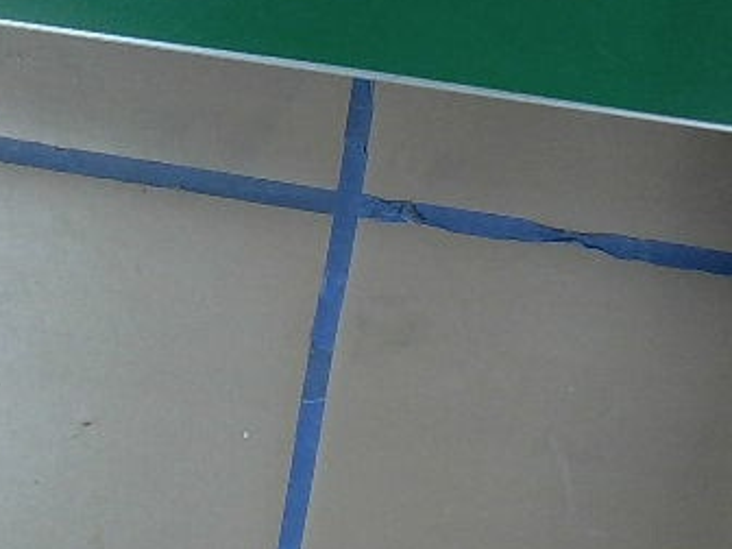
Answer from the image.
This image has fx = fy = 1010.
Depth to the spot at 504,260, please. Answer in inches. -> Roughly 16.7 in.
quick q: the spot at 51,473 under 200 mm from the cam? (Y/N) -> N.
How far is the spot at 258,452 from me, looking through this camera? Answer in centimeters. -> Roughly 43.3 cm.
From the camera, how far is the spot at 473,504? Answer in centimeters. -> Roughly 44.0 cm.
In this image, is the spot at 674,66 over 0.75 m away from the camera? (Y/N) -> N.
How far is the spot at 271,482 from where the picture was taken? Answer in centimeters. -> Roughly 43.6 cm.
